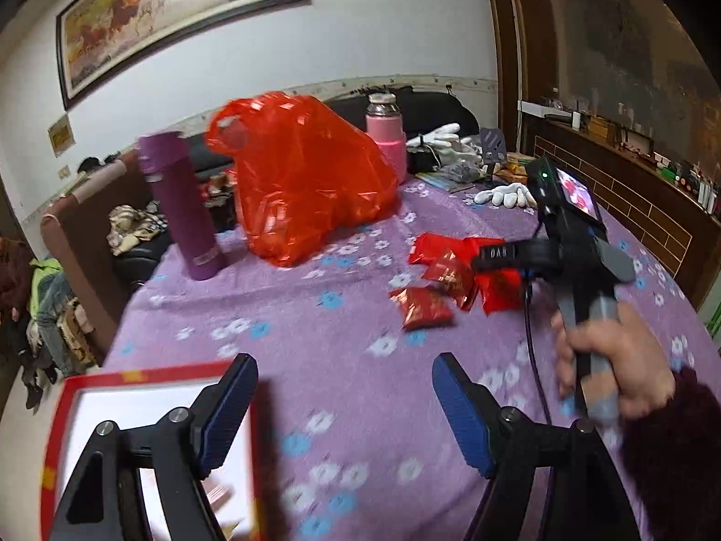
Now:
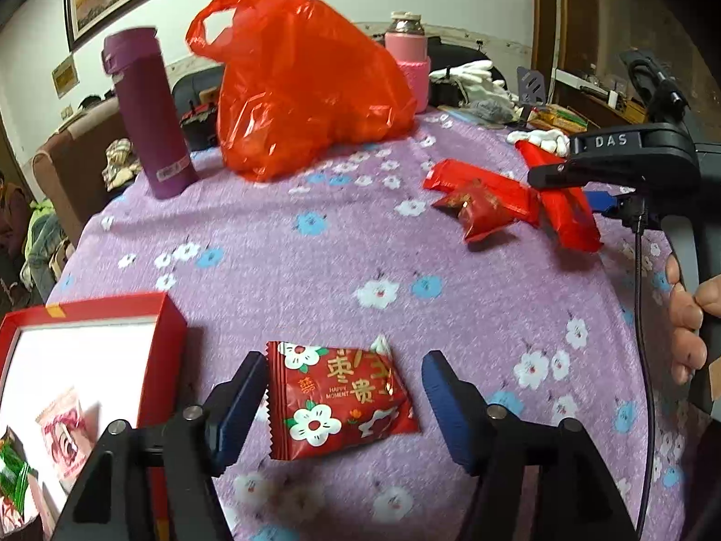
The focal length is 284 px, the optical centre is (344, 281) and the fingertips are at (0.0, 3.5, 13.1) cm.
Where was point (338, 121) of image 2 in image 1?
[338, 208]
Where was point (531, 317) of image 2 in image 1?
[490, 347]
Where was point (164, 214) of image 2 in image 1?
[214, 296]
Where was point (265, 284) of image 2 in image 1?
[308, 346]
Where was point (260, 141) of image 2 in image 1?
[281, 234]
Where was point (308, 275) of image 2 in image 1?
[337, 337]
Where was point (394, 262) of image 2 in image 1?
[393, 322]
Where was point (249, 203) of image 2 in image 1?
[283, 287]
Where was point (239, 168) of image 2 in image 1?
[264, 254]
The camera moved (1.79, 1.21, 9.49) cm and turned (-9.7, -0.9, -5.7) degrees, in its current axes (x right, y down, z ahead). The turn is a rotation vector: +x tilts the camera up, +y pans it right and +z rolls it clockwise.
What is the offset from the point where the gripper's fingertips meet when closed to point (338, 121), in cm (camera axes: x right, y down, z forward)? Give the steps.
Match in image 1: (338, 208)
Lens distortion: too large to triangulate
Depth by eye ≈ 28.5 cm
Right of the camera ≈ -0.7 cm
Down from the camera ≈ -18.2 cm
From the fingertips = (right, down, depth) - fingertips = (-0.7, -18.2, 28.5) - (0.0, 3.5, 13.1) = (-0.7, -21.7, 15.4) cm
If I closed now, would that point be between the fingertips? no
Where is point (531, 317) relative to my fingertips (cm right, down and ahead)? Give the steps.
Match in image 1: (490, 347)
Lens distortion: too large to triangulate
Depth by eye ≈ 15.4 cm
Right of the camera ≈ 12.2 cm
Down from the camera ≈ 2.3 cm
From the fingertips = (right, down, depth) - fingertips = (12.2, 2.3, 15.4) - (0.0, 3.5, 13.1) = (12.2, -1.2, 2.3) cm
If I closed now, would that point be between the fingertips? no
